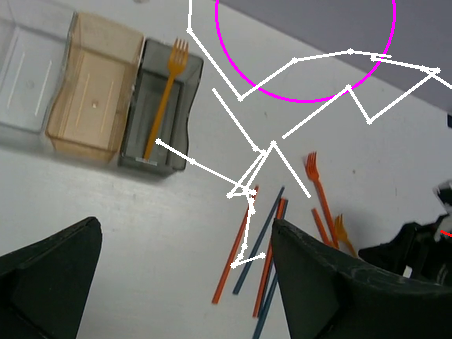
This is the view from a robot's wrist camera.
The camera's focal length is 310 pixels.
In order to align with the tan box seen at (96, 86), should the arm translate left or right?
left
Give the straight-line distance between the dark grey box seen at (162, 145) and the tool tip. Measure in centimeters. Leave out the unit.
30.1
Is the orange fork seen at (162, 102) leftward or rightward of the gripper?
left
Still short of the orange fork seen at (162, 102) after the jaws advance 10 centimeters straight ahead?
Yes
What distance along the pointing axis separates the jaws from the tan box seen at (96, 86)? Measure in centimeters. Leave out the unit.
29.3
